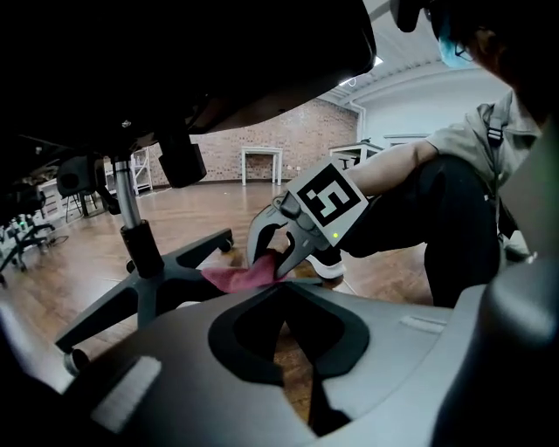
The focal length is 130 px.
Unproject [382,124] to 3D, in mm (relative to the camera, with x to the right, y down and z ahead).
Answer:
(2909, -2758, 2722)

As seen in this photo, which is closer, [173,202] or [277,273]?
[277,273]

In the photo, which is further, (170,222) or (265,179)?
(265,179)

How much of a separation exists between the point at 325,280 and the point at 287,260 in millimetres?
272

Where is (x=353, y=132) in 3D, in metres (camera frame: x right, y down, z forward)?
(2.337, -2.838, 3.468)

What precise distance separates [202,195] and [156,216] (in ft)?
2.613

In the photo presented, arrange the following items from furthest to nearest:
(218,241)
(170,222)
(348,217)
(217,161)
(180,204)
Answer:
(217,161)
(180,204)
(170,222)
(218,241)
(348,217)

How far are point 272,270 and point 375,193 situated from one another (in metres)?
0.237

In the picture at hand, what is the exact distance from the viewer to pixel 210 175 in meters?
2.812

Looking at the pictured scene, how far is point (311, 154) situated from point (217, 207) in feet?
10.419

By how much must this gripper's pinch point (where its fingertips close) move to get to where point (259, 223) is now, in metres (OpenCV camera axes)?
(-0.039, -0.048, 0.089)

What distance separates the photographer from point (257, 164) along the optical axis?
9.969ft

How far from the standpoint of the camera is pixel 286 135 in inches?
119.28

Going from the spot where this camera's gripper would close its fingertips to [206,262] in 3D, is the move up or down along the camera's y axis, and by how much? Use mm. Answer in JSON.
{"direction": "down", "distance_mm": 103}

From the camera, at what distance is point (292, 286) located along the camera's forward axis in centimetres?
9.8

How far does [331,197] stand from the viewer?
0.441 feet

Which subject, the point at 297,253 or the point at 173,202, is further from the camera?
the point at 173,202

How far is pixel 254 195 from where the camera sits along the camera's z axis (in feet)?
5.344

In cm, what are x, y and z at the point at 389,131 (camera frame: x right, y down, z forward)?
(298.7, -243.8, 257.4)

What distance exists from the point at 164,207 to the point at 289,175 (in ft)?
9.570

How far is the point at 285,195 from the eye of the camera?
16.4cm

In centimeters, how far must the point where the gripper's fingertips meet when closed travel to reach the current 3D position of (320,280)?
19.4

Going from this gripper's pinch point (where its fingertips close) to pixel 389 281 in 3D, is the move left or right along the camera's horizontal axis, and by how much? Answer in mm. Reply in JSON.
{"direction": "right", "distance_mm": 375}

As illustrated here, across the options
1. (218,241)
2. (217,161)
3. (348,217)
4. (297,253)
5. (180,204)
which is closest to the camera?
(348,217)

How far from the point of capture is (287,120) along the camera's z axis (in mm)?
2892

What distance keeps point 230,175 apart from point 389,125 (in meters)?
4.473

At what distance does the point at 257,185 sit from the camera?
2.599 m
